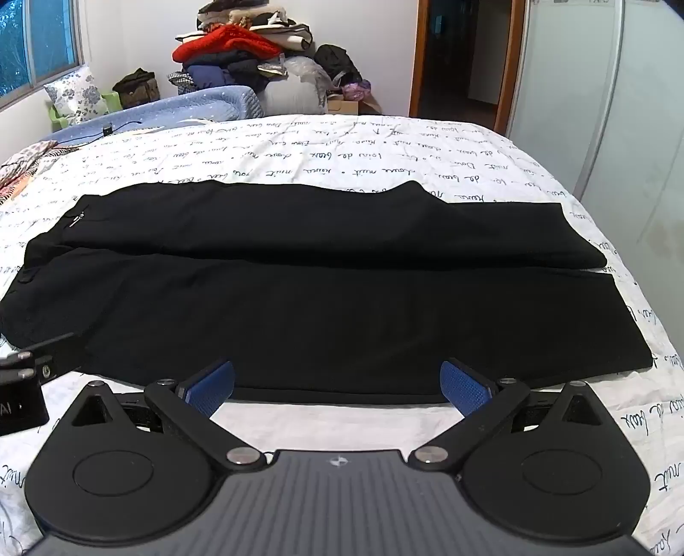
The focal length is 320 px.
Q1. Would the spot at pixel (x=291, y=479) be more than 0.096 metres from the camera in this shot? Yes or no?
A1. no

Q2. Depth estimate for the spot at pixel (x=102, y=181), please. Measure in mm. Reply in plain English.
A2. Looking through the camera, the spot at pixel (x=102, y=181) is about 437 millimetres away.

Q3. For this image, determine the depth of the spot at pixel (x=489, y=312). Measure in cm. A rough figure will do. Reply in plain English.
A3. The z-distance from the camera to the spot at pixel (x=489, y=312) is 21 centimetres.

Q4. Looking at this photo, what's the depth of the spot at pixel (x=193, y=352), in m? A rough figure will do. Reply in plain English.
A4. The range from the camera to the spot at pixel (x=193, y=352) is 0.19 metres.

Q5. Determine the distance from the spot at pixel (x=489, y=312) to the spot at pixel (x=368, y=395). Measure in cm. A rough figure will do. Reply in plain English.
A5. Between the spot at pixel (x=489, y=312) and the spot at pixel (x=368, y=395), the distance is 11 centimetres.

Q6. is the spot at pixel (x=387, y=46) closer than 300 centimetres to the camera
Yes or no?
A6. yes

